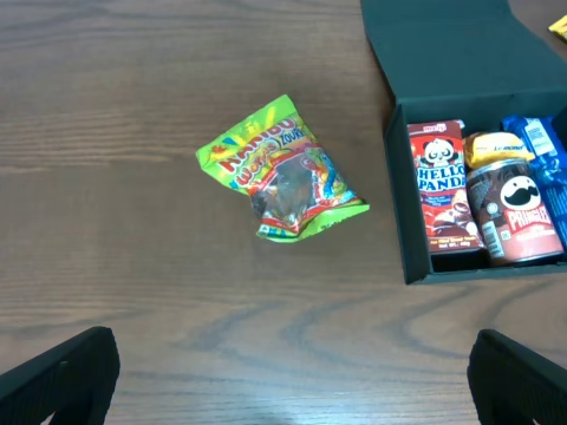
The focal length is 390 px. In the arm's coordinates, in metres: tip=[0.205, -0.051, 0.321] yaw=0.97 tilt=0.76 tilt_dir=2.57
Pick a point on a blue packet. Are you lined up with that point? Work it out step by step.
Blue packet: pixel (559, 178)
Where the gripper would land if lowered straight down: (296, 335)
Offset right in the picture ~ 0.272 m
Offset up in the picture ~ 0.155 m
Picture right, in the arm's axes = (cos(yaw), sin(yaw)) = (cos(0.97), sin(0.97)) = (0.565, 0.825)
Picture up, in the arm's axes = (-sin(yaw), cos(yaw)) = (-0.825, 0.565)
Move = offset right * picture right + offset up * picture up = 0.272 * (0.565, 0.825) + 0.155 * (-0.825, 0.565) = (0.026, 0.312) m
New position = tip + move = (0.205, -0.051) + (0.026, 0.312) = (0.231, 0.261) m
Length of the move = sqrt(0.026**2 + 0.312**2) = 0.313 m
Lined up (within 0.02 m)? 0.313 >= 0.02, so no
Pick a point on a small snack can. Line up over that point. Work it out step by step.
Small snack can: pixel (521, 240)
Where the gripper would land if lowered straight down: (296, 335)
Offset right in the picture ~ 0.214 m
Offset up in the picture ~ 0.087 m
Picture right, in the arm's axes = (cos(yaw), sin(yaw)) = (cos(0.97), sin(0.97)) = (0.565, 0.825)
Picture up, in the arm's axes = (-sin(yaw), cos(yaw)) = (-0.825, 0.565)
Move = offset right * picture right + offset up * picture up = 0.214 * (0.565, 0.825) + 0.087 * (-0.825, 0.565) = (0.049, 0.226) m
New position = tip + move = (0.205, -0.051) + (0.049, 0.226) = (0.254, 0.175) m
Length of the move = sqrt(0.049**2 + 0.226**2) = 0.231 m
Lined up to begin with (within 0.02 m)? 0.231 >= 0.02, so no
